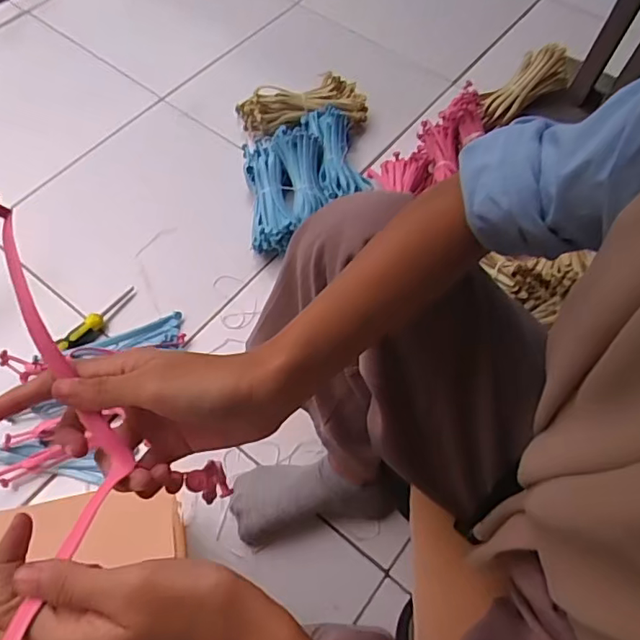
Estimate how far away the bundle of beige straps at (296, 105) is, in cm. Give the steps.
Opposite edges: (235, 111), (367, 98)
Physical size ≈ 23.3 cm
Size in the image = √((367 - 235)² + (111 - 98)²) = 133 px
Focal length ≈ 540 px
Depth = focal length × physical size / size in the image = 540 × 23.3 / 133 = 94.6 cm
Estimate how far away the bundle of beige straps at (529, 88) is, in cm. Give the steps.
Opposite edges: (483, 110), (568, 56)
Physical size ≈ 17.5 cm
Size in the image = √((568 - 483)² + (110 - 56)²) = 101 px
Depth = focal length × physical size / size in the image = 540 × 17.5 / 101 = 93.6 cm
